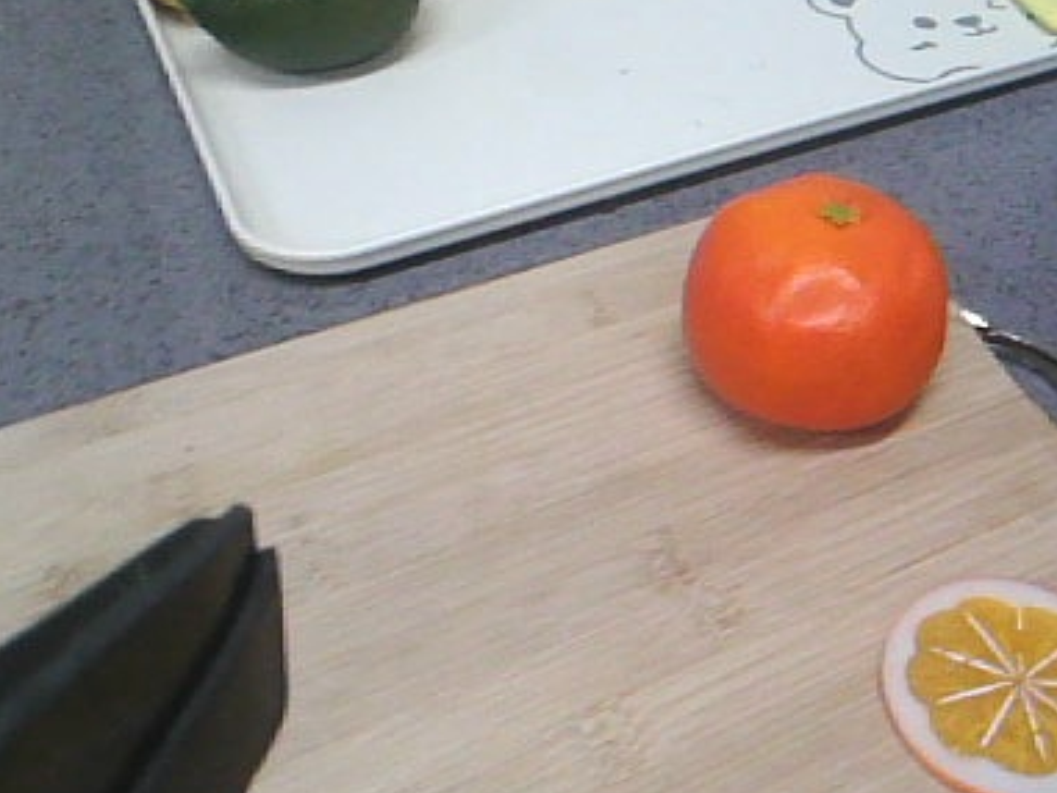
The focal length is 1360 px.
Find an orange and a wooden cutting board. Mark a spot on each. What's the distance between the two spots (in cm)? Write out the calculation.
Orange: pixel (819, 286), depth ~ 33.5 cm
Wooden cutting board: pixel (589, 763), depth ~ 28.8 cm
Difference across the image ~ 11.3 cm
Depth difference = 33.5 - 28.8 = 4.7 cm
Straight-line distance = sqrt(difference across the image**2 + depth difference**2) = sqrt(11.3**2 + 4.7**2) = 12.2 cm
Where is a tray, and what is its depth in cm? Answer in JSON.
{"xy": [669, 6], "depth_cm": 57.7}
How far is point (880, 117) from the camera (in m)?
0.516
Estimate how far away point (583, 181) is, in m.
0.456
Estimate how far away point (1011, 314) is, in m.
0.427
